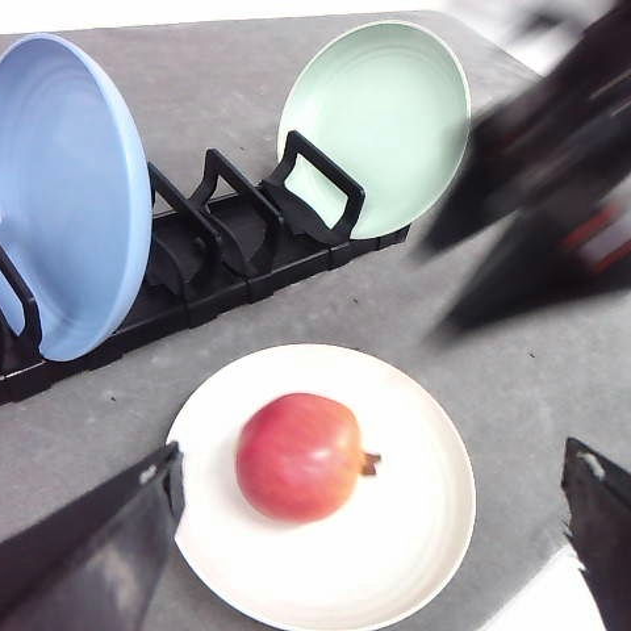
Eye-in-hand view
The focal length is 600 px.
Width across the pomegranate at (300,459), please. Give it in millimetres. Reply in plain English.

Side to side, the width of the pomegranate at (300,459) is about 80 mm.

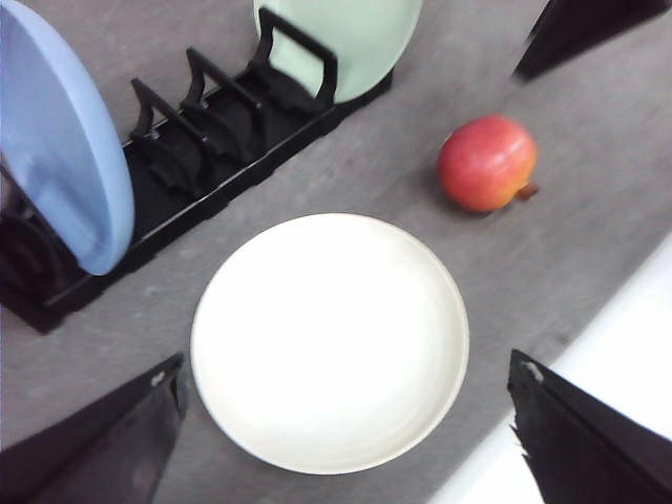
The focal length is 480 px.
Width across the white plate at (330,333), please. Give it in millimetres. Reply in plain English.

Side to side, the width of the white plate at (330,333) is about 207 mm.

